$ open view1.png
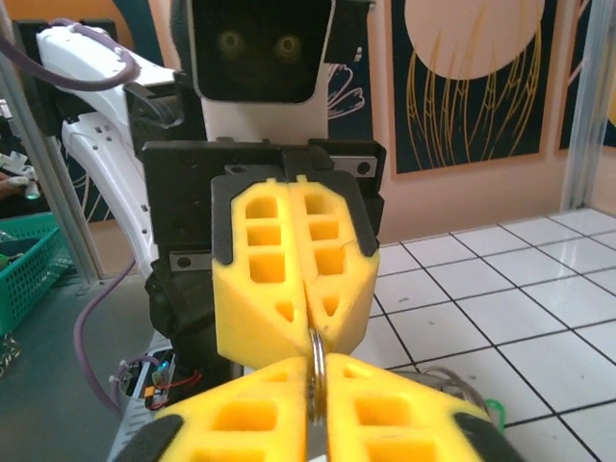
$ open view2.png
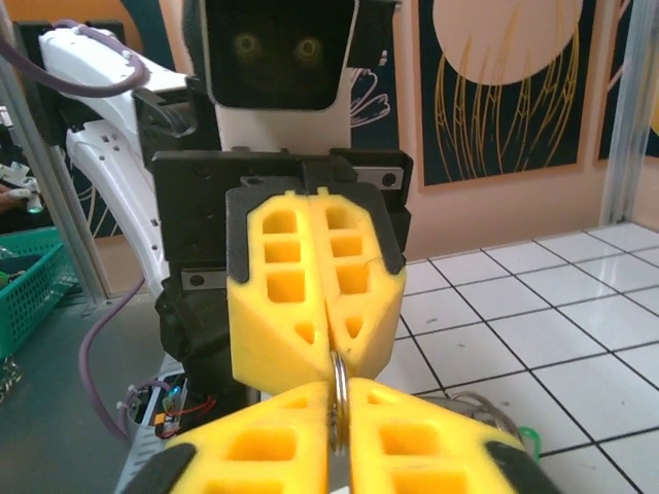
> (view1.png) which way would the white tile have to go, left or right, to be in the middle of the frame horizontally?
left
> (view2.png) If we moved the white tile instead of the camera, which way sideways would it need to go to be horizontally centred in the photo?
left
